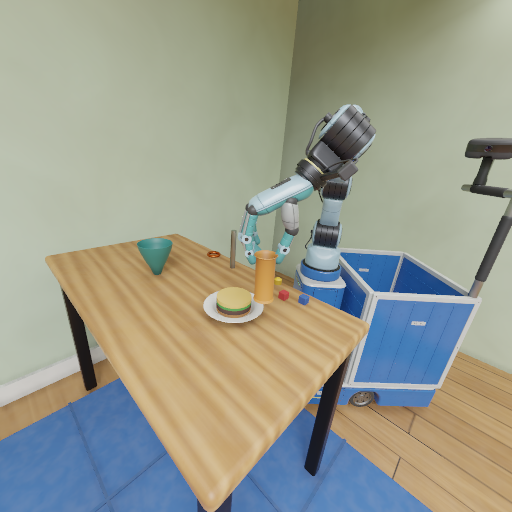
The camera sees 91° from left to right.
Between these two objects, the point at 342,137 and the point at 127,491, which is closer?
the point at 342,137

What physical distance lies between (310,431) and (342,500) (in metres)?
0.252

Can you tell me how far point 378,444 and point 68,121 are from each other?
1931mm

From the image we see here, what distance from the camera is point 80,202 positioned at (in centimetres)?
114.4

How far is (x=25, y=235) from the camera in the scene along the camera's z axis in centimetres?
103.9

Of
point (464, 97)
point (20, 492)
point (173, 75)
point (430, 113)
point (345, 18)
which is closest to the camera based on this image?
point (20, 492)

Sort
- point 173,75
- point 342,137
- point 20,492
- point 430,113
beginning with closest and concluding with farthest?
point 342,137 → point 20,492 → point 173,75 → point 430,113

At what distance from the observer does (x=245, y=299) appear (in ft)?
2.373

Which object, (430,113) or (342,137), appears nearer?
(342,137)

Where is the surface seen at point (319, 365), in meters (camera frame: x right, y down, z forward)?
(0.146, 0.252, 0.573)

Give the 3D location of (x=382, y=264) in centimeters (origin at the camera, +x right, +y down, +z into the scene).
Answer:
(79.0, 5.3, 155.5)

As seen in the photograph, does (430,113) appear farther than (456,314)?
Yes

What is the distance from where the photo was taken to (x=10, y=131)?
0.920 metres

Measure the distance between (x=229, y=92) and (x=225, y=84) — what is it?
1.88 inches

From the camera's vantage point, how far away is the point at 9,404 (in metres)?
1.157

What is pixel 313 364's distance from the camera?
0.575 metres

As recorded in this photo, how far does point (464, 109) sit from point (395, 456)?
6.156ft

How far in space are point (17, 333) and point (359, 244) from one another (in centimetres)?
219.5

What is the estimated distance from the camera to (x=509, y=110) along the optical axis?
4.411 feet

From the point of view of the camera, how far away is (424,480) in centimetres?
100.1

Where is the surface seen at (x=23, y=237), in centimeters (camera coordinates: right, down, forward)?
(-96.8, -7.7, 103.7)

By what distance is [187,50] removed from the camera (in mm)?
1280

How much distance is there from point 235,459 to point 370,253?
139.2cm
